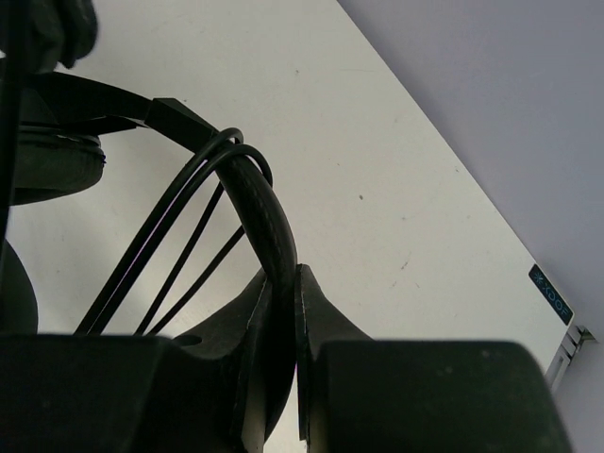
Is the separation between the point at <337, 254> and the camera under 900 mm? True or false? true
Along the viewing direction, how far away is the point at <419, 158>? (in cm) approx. 58.6 cm
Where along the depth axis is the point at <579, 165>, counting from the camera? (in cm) approx. 50.9 cm
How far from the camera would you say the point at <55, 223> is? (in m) approx. 0.364 m
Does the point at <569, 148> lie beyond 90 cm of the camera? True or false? false
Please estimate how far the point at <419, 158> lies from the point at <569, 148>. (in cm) approx. 20.1 cm
